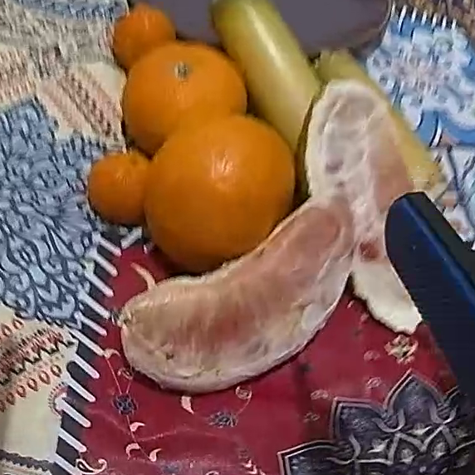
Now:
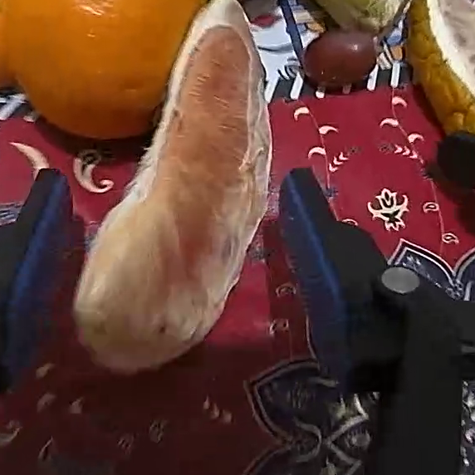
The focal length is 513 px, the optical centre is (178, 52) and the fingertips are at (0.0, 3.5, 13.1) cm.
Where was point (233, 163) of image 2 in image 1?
[288, 297]
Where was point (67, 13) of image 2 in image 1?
[200, 185]
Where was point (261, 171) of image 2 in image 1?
[311, 314]
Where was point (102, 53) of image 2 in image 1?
[222, 218]
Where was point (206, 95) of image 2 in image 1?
[291, 247]
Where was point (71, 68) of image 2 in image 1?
[196, 224]
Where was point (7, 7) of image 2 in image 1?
[149, 168]
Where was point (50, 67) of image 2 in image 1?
[181, 221]
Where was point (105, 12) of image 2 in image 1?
[229, 190]
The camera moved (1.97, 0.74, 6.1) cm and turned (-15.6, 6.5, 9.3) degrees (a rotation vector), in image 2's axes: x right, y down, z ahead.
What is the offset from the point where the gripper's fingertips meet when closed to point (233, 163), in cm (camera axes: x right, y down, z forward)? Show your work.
Same point in image 1: (288, 297)
Lens distortion: too large to triangulate
Depth ≈ 13.0 cm
Right of the camera = (x − centre x) × depth ÷ focal length = (233 − 178) × 13.0 ÷ 513 = 1.4 cm
Down from the camera = (y − centre y) × depth ÷ focal length = (163 − 52) × 13.0 ÷ 513 = 2.8 cm
From the fingertips = (right, down, depth) − fingertips = (1.4, 2.8, 13.0) − (0.0, 3.5, 13.1) = (1.4, -0.7, -0.1) cm
Between the fingers? yes
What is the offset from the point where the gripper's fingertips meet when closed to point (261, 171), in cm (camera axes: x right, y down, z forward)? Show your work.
Same point in image 1: (311, 314)
Lens distortion: too large to triangulate
Depth ≈ 13.8 cm
Right of the camera = (x − centre x) × depth ÷ focal length = (261 − 178) × 13.8 ÷ 513 = 2.2 cm
Down from the camera = (y − centre y) × depth ÷ focal length = (171 − 52) × 13.8 ÷ 513 = 3.2 cm
From the fingertips = (right, down, depth) − fingertips = (2.2, 3.2, 13.8) − (0.0, 3.5, 13.1) = (2.2, -0.3, 0.7) cm
Between the fingers? maybe
